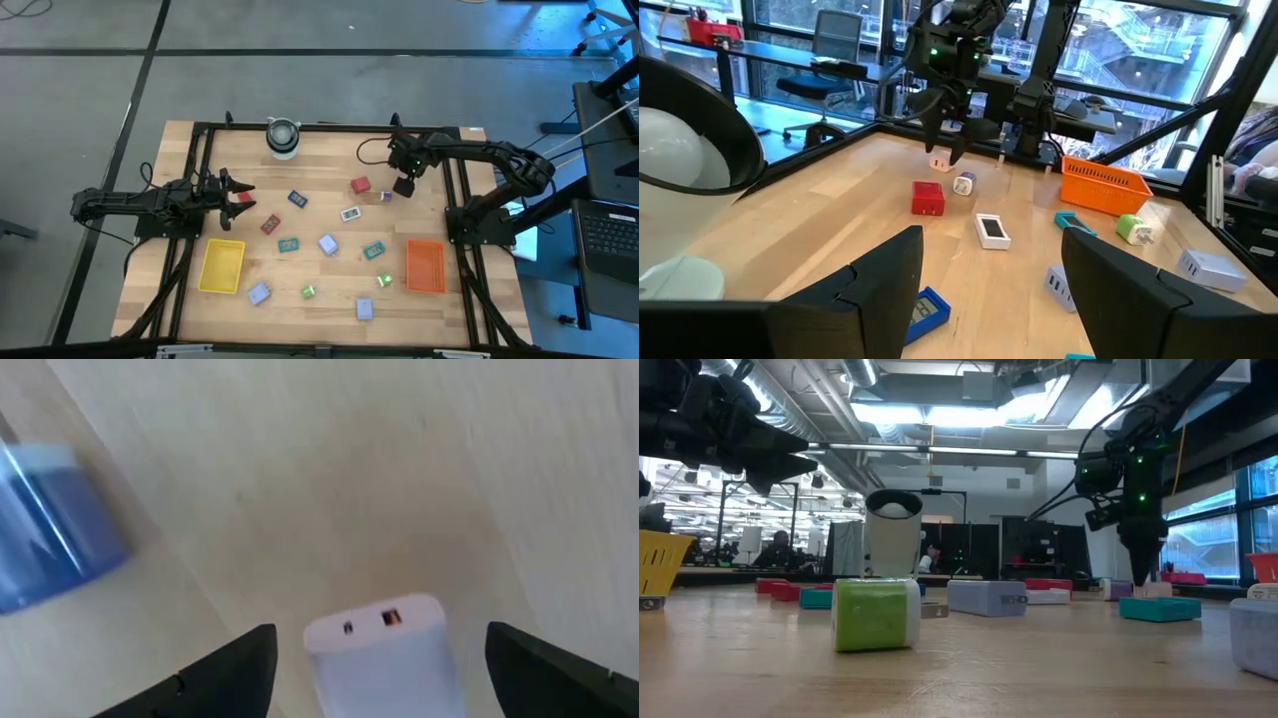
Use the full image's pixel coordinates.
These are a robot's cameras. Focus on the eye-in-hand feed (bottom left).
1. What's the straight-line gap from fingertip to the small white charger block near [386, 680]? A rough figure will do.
About 10 mm.
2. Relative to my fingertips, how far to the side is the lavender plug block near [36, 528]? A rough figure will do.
Left: 84 mm.
